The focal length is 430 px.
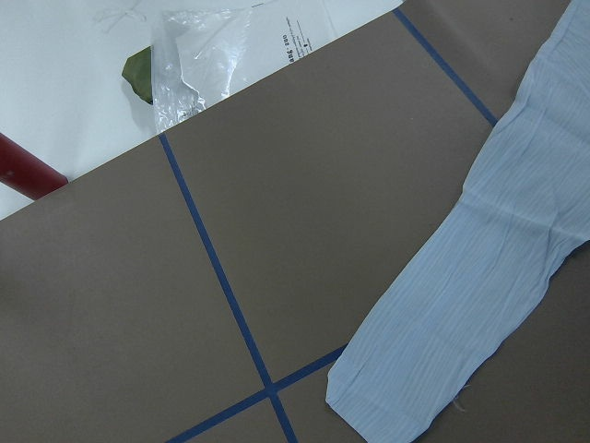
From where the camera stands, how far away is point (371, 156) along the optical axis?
568mm

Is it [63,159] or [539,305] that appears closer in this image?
[539,305]

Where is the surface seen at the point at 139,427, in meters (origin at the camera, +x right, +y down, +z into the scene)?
(-0.181, 0.237, 0.498)

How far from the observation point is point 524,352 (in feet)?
1.489

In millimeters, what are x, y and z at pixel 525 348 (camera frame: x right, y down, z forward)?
(245, 132, 455)

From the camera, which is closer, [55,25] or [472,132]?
[472,132]

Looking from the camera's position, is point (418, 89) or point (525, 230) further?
point (418, 89)

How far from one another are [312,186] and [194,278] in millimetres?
194

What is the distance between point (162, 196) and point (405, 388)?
401 mm

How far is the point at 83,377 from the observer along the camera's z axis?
53.1cm

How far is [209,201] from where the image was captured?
0.589m

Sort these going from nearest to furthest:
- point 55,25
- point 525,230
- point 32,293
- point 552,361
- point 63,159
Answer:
point 552,361 < point 525,230 < point 32,293 < point 63,159 < point 55,25

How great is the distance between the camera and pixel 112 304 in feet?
1.837

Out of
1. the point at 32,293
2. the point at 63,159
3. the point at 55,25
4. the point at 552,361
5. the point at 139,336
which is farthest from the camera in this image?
the point at 55,25

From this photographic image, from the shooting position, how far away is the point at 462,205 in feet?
1.710

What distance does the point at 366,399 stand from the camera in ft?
1.514

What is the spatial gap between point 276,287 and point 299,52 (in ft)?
1.534

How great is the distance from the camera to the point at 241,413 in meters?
0.483

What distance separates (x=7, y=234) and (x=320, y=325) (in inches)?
18.99

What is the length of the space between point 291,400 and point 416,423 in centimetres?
13.4

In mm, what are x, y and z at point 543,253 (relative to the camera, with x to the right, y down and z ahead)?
(280, 33, 484)

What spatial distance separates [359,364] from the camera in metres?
0.477

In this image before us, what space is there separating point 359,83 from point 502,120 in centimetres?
19.8
